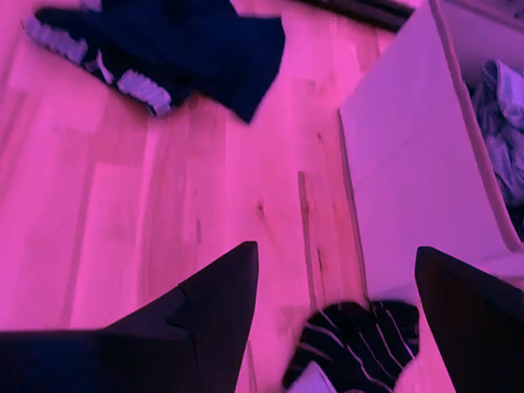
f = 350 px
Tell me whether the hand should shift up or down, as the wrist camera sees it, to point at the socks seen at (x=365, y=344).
down
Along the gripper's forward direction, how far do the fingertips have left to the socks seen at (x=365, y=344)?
20 cm
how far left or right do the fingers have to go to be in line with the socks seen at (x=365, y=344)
right: 5 cm
